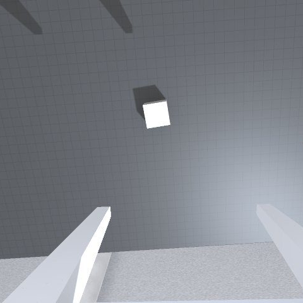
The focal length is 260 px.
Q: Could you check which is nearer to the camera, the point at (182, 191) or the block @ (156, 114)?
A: The block @ (156, 114) is closest.
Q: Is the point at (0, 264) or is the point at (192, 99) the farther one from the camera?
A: I'd go with the point at (0, 264).
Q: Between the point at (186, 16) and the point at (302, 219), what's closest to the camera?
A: Looks like the point at (186, 16).
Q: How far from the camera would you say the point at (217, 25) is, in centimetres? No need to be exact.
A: The depth is 31 cm.
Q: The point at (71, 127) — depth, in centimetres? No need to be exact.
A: Roughly 35 cm.
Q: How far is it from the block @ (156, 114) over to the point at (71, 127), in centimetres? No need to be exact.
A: Straight line: 12 cm.
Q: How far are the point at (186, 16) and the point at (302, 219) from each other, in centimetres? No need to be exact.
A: I'd say 33 cm.
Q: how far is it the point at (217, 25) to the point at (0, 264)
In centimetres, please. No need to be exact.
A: 88 cm or so.
